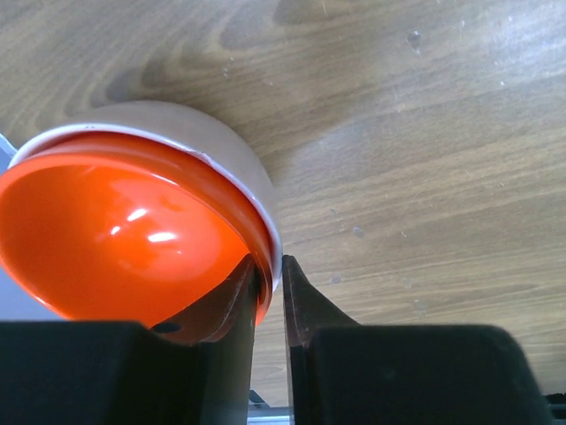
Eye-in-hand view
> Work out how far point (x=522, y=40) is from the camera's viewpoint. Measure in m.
0.138 m
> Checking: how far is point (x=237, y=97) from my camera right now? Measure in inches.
6.5 in
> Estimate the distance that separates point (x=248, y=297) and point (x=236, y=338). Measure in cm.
2.4 cm
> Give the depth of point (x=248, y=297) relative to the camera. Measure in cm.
10.5 cm
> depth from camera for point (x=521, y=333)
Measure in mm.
271 mm
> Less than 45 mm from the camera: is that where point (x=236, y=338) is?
no
